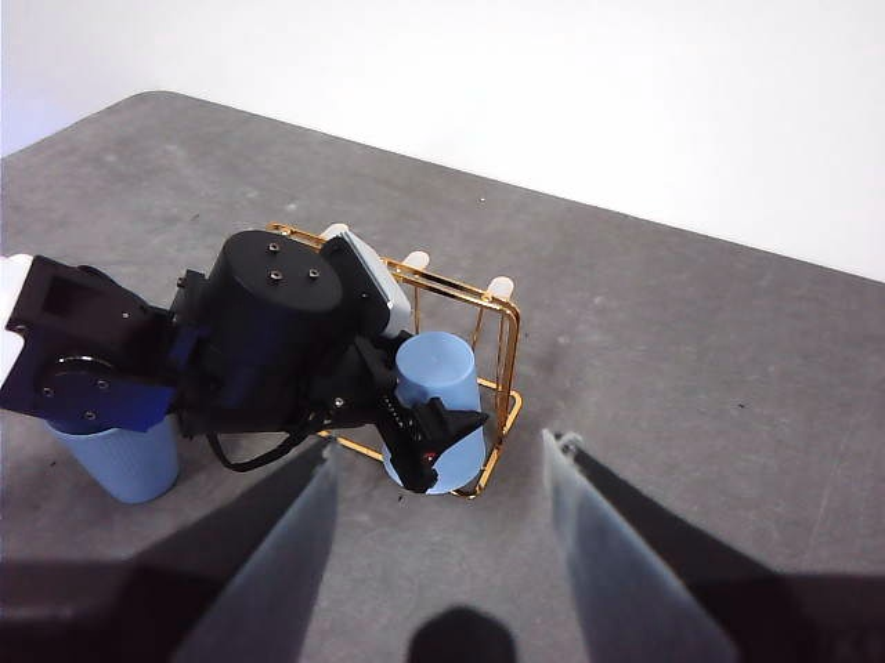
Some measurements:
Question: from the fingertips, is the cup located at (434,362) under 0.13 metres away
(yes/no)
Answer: No.

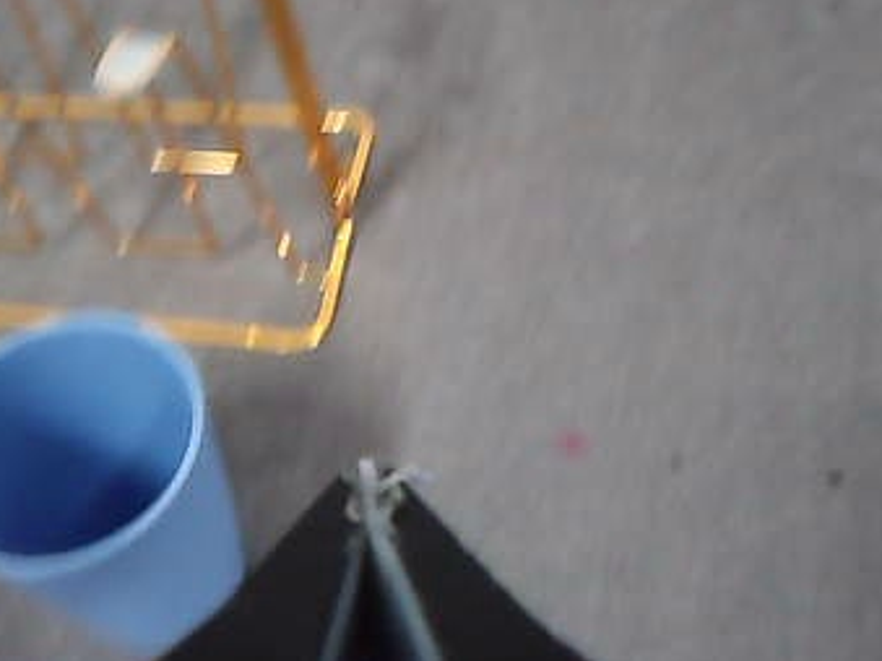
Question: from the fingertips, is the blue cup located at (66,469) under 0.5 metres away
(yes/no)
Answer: Yes.

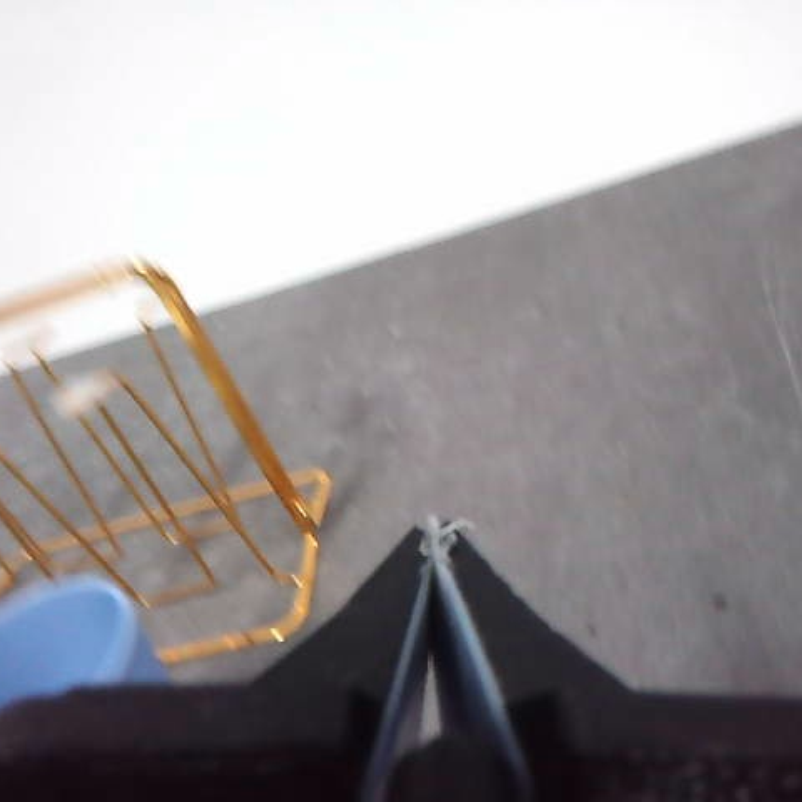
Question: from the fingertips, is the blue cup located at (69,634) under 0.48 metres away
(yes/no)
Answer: Yes.

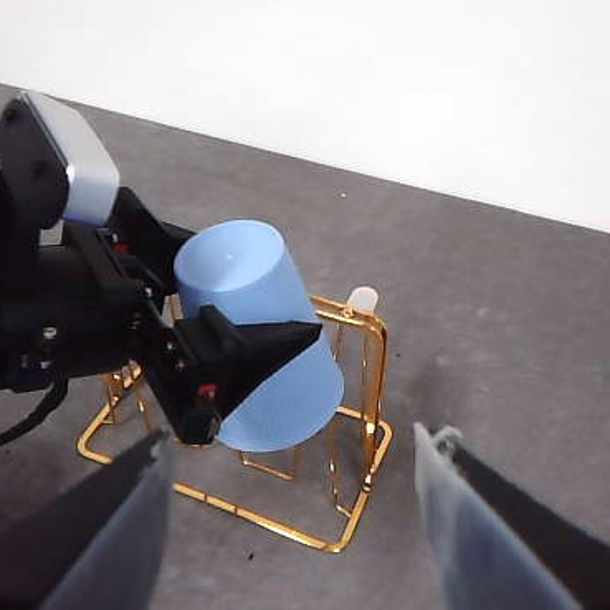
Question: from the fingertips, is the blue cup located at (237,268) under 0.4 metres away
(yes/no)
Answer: Yes.

